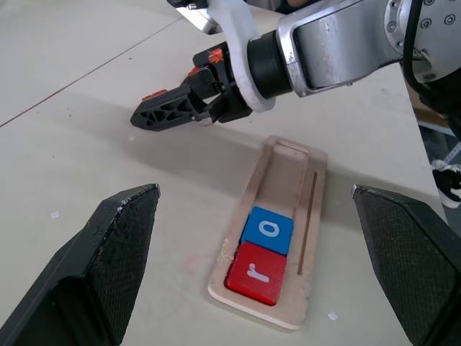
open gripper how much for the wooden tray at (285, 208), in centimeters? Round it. The wooden tray at (285, 208): about 6 cm.
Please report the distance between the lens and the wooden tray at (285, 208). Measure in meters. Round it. The camera is 0.22 m from the wooden tray at (285, 208).
